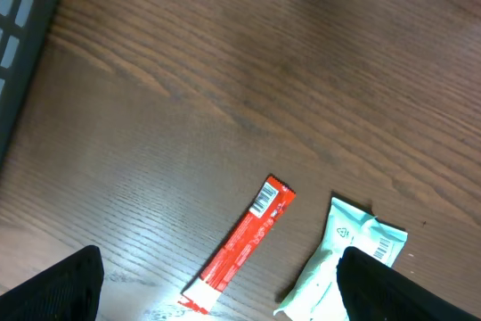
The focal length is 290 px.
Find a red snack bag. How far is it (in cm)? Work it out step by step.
Position in the image: (275, 196)
Opposite edges: (227, 240), (248, 256)
Size in pixels = √((248 − 227)² + (256 − 240)²) = 26 px
Actual size ≈ 2.7 cm
Distance from the camera = focal length × actual size ÷ size in pixels = 290 × 2.7 ÷ 26 = 30.1 cm
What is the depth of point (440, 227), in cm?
29.2
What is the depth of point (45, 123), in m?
0.289
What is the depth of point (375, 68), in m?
0.286
